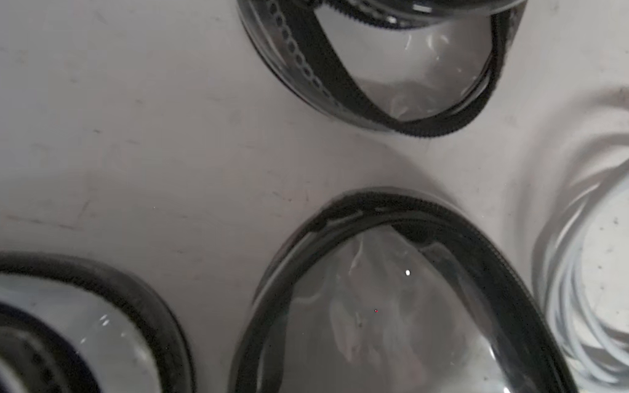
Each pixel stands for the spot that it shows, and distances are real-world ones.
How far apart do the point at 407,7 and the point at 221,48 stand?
5.0 cm

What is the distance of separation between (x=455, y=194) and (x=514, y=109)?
1.12 inches

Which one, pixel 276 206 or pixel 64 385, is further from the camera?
pixel 276 206

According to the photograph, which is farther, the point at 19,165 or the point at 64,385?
the point at 19,165

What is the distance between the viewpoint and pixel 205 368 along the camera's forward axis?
113 millimetres

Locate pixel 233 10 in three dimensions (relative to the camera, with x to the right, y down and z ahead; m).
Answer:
(-0.019, -0.044, 0.112)

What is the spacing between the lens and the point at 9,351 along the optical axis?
0.08 meters

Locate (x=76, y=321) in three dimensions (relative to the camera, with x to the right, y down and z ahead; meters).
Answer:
(-0.048, 0.024, 0.093)

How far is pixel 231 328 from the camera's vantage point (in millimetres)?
113

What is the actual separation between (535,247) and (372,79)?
2.55 inches

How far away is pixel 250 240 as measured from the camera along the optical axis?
113 millimetres

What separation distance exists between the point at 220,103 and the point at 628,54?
11.6 cm

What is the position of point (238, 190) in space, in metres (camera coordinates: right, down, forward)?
(-0.019, -0.001, 0.112)

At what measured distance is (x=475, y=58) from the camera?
11.1 cm

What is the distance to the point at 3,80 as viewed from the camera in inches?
4.45

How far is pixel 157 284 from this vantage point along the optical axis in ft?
0.37

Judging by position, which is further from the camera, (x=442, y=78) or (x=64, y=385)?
(x=442, y=78)

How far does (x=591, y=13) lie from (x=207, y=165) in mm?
114

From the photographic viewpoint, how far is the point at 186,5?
0.11m

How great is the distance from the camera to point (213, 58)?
0.11 metres
